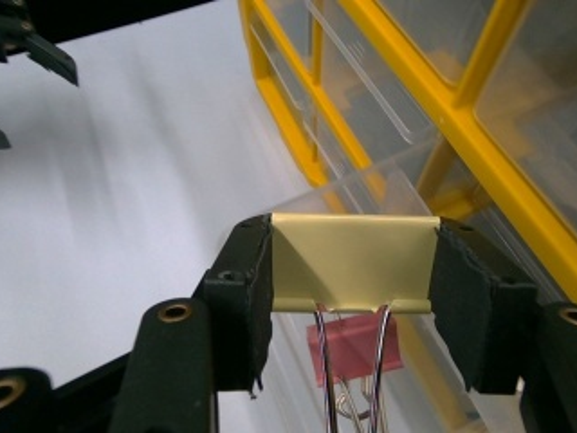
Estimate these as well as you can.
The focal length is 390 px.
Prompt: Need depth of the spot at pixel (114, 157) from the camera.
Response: ~0.413 metres

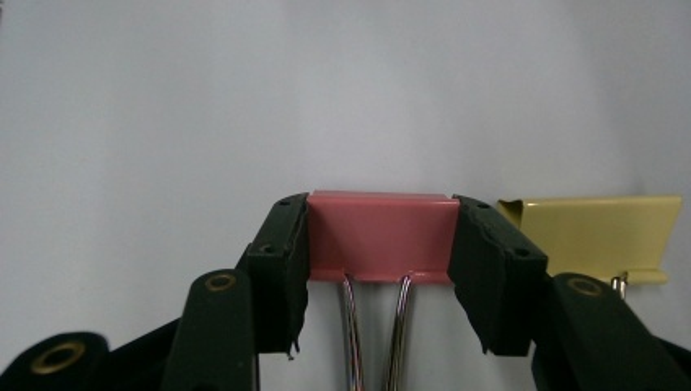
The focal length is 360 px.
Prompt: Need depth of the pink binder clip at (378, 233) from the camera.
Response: ~0.089 metres

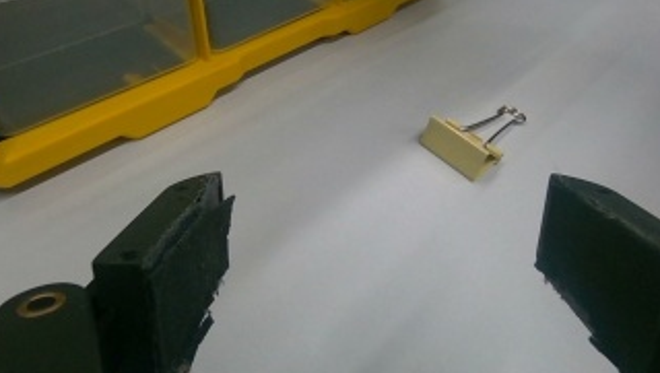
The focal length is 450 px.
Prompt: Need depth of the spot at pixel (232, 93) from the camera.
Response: ~0.302 metres

